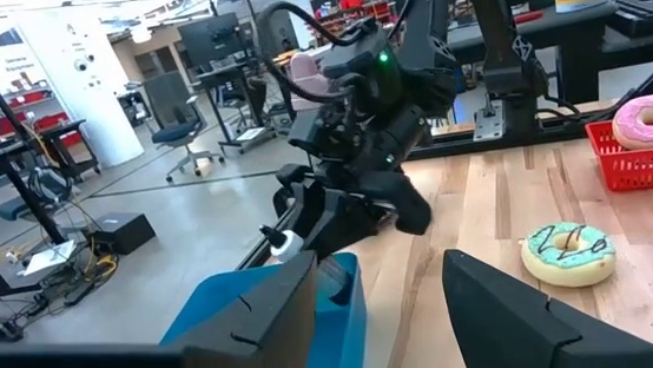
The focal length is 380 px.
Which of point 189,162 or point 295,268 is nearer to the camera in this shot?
point 295,268

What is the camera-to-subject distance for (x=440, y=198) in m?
0.58

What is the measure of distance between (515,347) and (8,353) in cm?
7.2

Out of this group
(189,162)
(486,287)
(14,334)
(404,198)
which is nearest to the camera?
(486,287)

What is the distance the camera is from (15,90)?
500.5 cm

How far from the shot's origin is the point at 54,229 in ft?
10.40

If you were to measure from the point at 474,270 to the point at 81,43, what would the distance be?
6240 millimetres

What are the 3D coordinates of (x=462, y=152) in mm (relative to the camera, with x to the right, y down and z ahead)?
(256, -58, 705)

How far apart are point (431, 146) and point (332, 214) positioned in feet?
1.49

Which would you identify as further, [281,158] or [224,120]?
[224,120]

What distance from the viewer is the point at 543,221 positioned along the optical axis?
0.45m

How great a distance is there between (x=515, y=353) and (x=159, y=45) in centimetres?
611.1

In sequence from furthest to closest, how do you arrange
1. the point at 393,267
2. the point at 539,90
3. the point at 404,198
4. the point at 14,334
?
1. the point at 14,334
2. the point at 539,90
3. the point at 393,267
4. the point at 404,198

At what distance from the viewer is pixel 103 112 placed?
5.29 meters

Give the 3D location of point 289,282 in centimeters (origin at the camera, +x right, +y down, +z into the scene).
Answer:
(-0.8, 2.1, 8.2)

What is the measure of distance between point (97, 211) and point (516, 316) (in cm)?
492.0

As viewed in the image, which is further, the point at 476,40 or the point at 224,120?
the point at 224,120

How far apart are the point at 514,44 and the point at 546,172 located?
0.20 m

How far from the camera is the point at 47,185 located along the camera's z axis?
300.1 cm

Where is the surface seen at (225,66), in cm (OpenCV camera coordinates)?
(-110.6, -129.2, 431.9)

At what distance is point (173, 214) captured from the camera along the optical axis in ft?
11.76

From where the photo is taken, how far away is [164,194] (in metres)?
4.24

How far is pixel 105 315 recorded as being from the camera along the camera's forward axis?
232.4 cm
